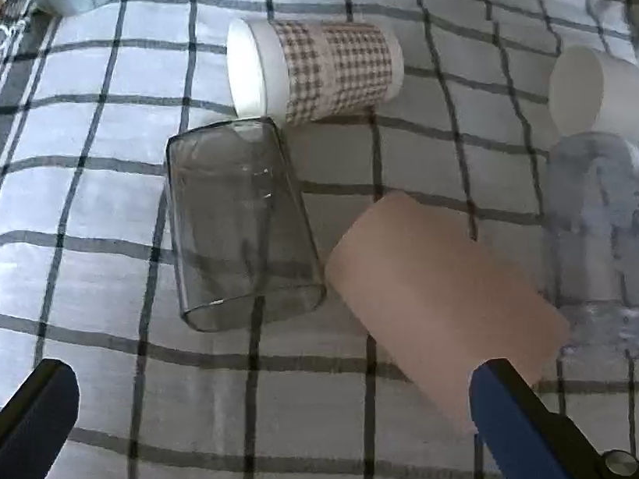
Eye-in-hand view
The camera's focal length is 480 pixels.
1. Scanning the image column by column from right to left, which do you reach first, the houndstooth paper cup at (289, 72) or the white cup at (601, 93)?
the white cup
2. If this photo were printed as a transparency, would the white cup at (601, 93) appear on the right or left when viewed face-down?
left
